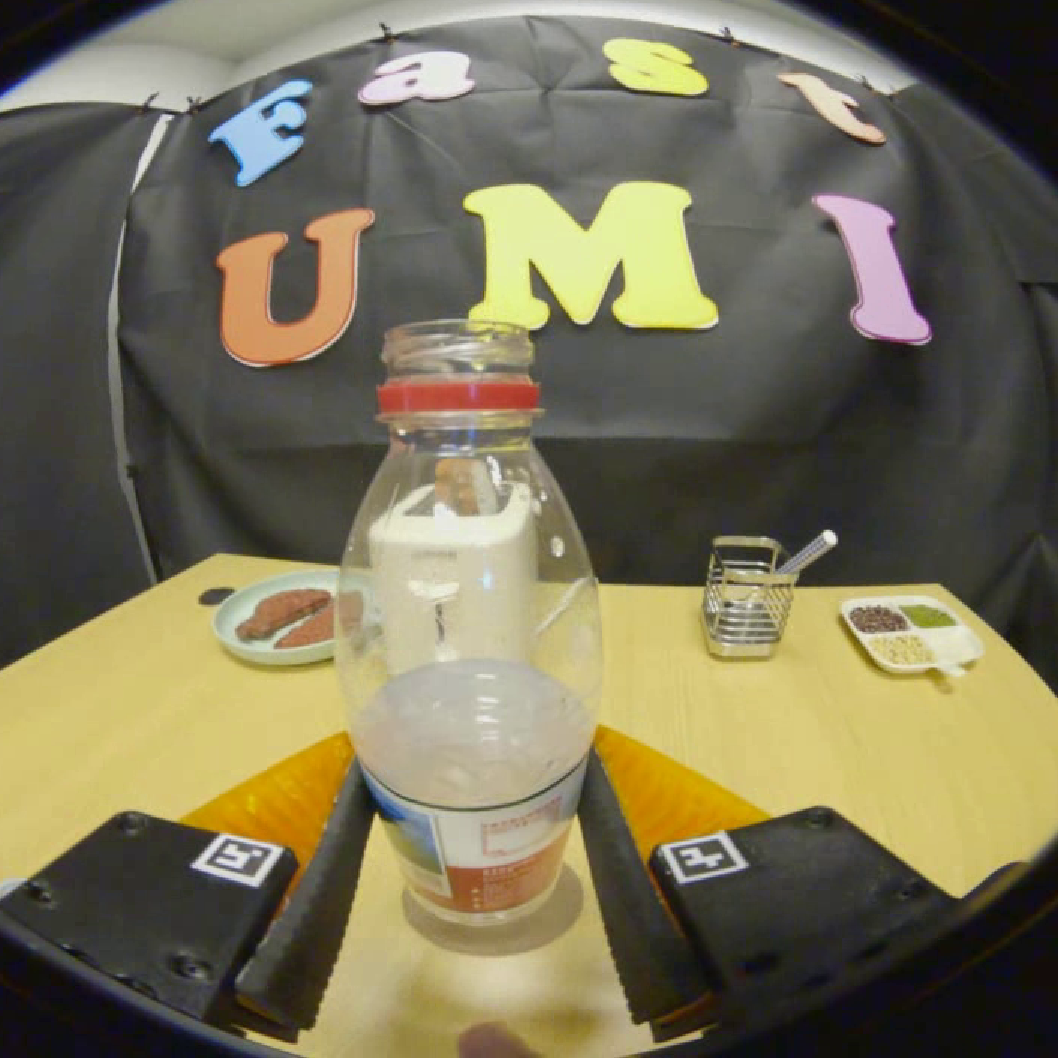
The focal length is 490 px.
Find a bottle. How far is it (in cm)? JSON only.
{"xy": [468, 651], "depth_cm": 9.0}
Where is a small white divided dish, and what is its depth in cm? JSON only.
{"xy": [261, 651], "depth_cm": 42.9}
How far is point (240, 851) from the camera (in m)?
0.064
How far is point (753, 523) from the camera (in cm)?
58.4
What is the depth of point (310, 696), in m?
0.399
